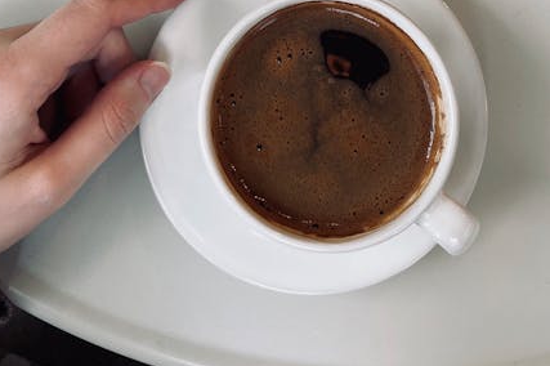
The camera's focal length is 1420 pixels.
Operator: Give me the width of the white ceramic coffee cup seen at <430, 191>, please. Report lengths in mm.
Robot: Approximately 92 mm.
